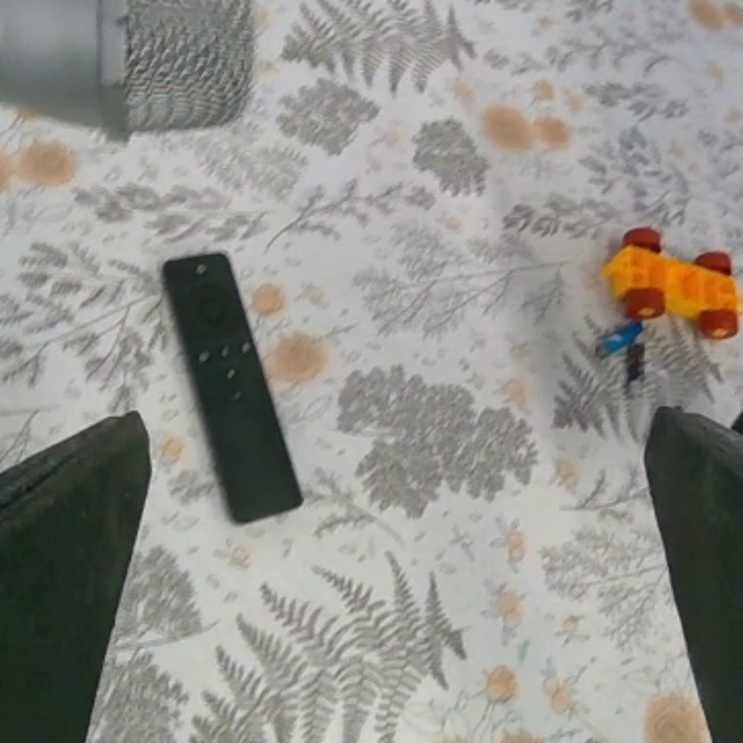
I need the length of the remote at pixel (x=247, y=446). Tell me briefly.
I'd put the remote at pixel (x=247, y=446) at 15.0cm.
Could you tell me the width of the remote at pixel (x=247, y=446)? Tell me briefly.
Around 3.6cm across.
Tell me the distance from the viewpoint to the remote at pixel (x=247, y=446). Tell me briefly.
Looks like 46.6cm.
